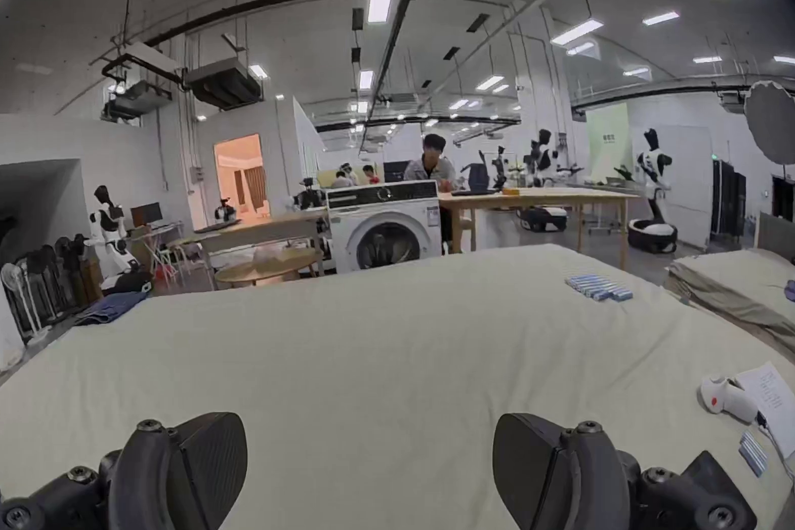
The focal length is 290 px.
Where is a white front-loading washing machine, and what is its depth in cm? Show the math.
Position in the image: (380, 223)
Endpoints: (331, 232), (439, 217)
Apparent size = sqrt((439 - 331)**2 + (232 - 217)**2) = 109 px
Physical size ~ 57.7 cm
Depth = focal length * physical size / apparent size = 290 * 57.7 / 109 = 153.5 cm
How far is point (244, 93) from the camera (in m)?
4.614
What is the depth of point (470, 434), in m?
0.314
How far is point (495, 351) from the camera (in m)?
0.464
